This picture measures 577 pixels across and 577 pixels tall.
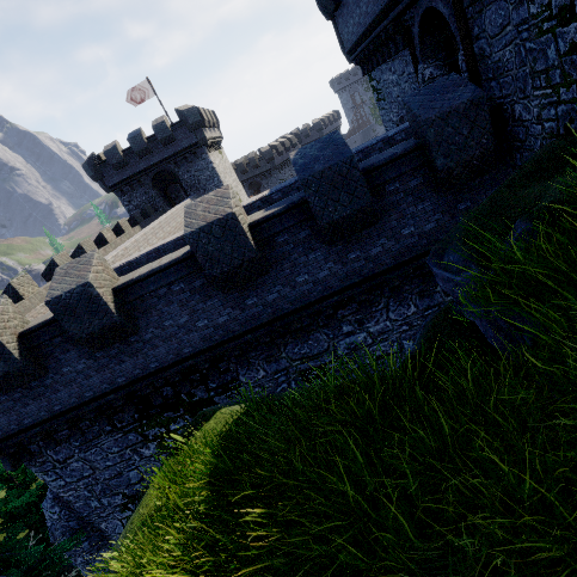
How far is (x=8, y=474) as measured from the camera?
2277 centimetres

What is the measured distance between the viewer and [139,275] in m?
10.2

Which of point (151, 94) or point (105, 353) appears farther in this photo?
point (151, 94)

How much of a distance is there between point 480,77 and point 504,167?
2209 mm

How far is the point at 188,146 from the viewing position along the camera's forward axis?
119 ft

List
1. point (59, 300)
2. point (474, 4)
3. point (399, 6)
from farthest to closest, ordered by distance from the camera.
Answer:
point (399, 6) → point (59, 300) → point (474, 4)

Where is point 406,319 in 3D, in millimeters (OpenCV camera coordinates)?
(3577, 941, 11241)

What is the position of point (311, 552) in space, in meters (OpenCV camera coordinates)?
(0.18, 2.08, 2.92)

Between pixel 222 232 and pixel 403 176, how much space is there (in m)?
4.54

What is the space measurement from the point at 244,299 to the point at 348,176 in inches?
164

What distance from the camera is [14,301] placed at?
62.1ft

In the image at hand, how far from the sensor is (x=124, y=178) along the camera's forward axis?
37.3 m

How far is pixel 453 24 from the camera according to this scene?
361 inches

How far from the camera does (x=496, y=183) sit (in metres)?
9.27

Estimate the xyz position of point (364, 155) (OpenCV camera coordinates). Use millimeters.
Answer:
(2592, -4415, 12832)

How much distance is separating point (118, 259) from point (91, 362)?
944 cm

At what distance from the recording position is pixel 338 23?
18.3 m

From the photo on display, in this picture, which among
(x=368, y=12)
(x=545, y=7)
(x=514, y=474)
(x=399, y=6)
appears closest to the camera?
(x=514, y=474)

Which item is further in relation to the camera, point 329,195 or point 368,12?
point 368,12

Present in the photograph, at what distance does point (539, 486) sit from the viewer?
2.52 metres

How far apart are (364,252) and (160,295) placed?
18.1 ft

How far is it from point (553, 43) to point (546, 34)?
23cm

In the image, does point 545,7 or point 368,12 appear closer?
point 545,7
